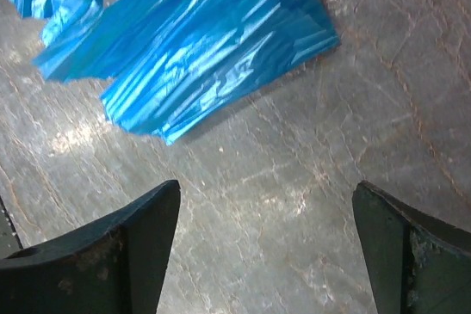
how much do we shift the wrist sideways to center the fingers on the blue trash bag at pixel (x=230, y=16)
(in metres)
left: 0.014 metres
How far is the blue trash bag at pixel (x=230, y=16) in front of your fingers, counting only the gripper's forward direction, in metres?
0.055 metres
